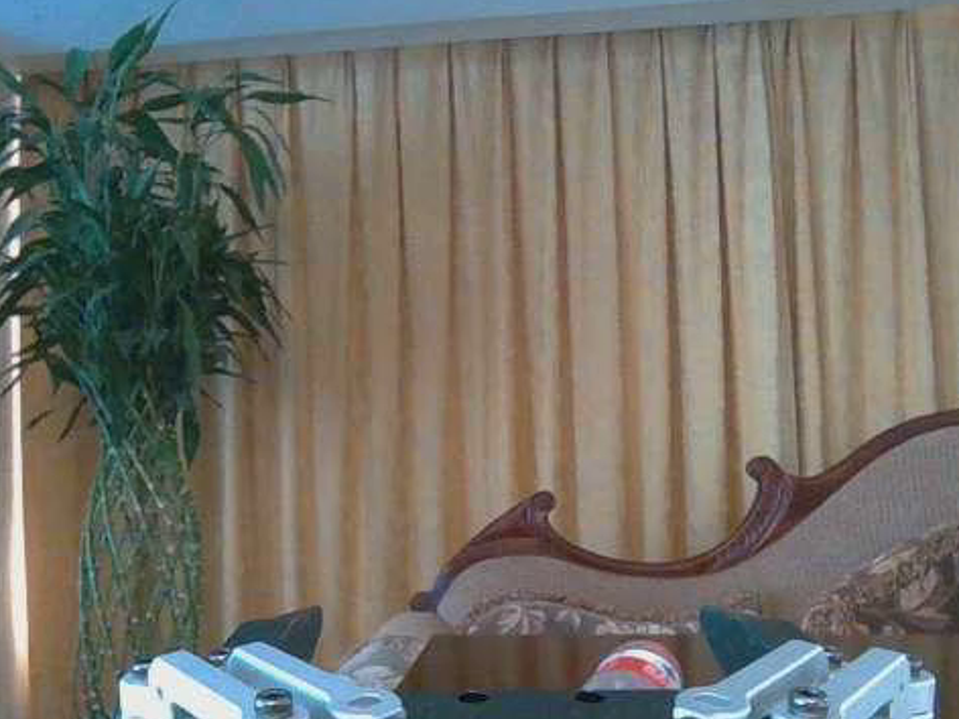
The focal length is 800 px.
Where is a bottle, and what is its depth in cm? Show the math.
Location: (643, 665)
Edges: (598, 665), (679, 665)
Size in the image = 679 - 598 = 81 px
Actual size ≈ 5.8 cm
Depth = focal length * actual size / size in the image = 800 * 5.8 / 81 = 57.3 cm
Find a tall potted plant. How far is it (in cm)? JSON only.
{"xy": [133, 283], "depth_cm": 190.9}
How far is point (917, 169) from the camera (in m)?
2.49
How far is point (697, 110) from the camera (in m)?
2.53
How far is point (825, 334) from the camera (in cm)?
250.5
